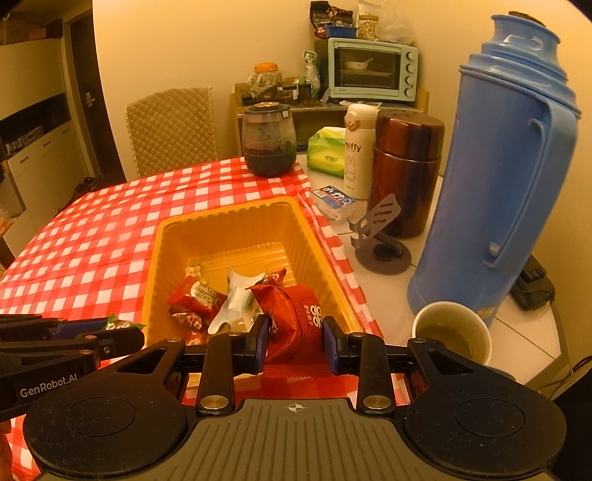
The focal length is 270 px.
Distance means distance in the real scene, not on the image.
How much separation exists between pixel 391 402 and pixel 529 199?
0.568ft

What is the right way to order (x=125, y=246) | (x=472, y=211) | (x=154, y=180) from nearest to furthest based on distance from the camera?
(x=472, y=211), (x=125, y=246), (x=154, y=180)

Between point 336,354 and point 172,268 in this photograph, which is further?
point 172,268

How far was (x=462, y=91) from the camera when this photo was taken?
0.182 meters

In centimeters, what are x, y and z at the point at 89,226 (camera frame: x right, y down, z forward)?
(-48.4, -6.7, 52.2)

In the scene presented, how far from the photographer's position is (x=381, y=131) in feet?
1.232

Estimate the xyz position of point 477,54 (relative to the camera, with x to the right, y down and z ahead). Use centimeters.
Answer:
(15.6, -17.1, 14.9)

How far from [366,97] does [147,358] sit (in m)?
1.324

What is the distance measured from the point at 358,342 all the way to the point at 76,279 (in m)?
0.513

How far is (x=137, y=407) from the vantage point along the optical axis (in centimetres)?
4.9

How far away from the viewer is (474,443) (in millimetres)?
37

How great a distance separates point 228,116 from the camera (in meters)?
1.319

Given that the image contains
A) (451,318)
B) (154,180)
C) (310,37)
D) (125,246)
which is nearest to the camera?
(451,318)

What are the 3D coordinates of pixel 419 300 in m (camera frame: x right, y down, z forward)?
(0.154, 0.056, 0.314)

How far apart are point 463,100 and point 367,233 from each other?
0.227 meters

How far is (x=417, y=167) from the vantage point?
14.32 inches

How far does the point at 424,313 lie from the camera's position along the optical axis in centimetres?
24.7

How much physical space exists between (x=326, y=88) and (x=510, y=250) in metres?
1.204

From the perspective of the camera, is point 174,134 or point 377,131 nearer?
point 377,131

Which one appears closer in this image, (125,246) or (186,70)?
(125,246)

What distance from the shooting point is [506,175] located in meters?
0.165

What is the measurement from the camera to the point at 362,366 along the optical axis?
2.94 inches

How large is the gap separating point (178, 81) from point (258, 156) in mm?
1025
